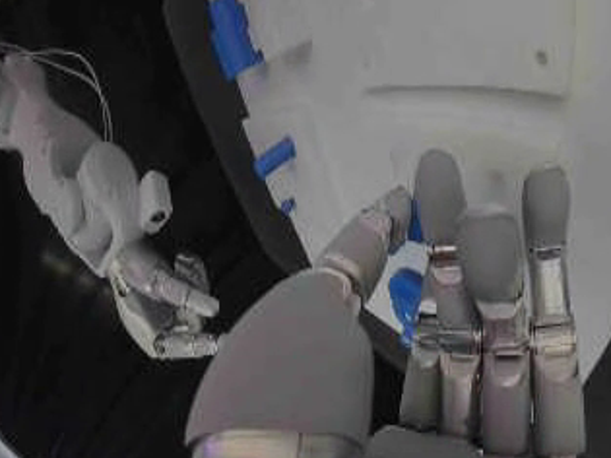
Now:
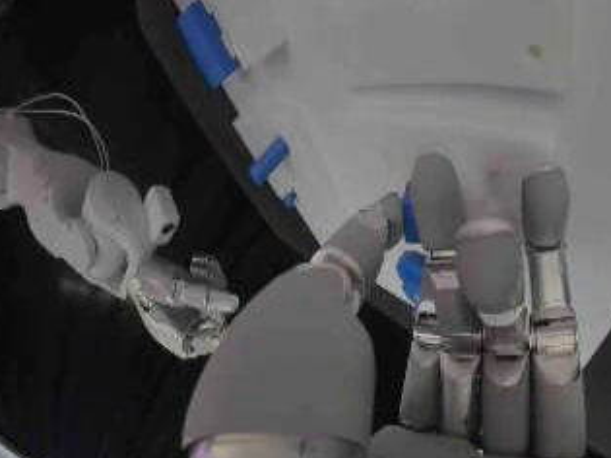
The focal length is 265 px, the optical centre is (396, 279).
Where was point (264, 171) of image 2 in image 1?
[265, 170]
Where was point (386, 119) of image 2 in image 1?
[398, 122]
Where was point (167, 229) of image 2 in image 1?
[157, 218]
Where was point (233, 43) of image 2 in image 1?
[258, 37]
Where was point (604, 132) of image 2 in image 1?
[601, 145]
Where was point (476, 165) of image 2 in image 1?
[480, 172]
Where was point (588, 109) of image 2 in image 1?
[588, 122]
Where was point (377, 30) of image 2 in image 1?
[400, 34]
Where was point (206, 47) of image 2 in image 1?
[231, 32]
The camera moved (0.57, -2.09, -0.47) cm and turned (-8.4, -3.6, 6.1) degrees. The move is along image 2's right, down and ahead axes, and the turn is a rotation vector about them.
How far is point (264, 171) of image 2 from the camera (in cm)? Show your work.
Match in image 1: (265, 170)
Lens distortion: too large to triangulate
Depth: about 18.7 cm
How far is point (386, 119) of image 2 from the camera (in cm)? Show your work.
Match in image 1: (398, 122)
Lens distortion: too large to triangulate
Depth: about 12.8 cm
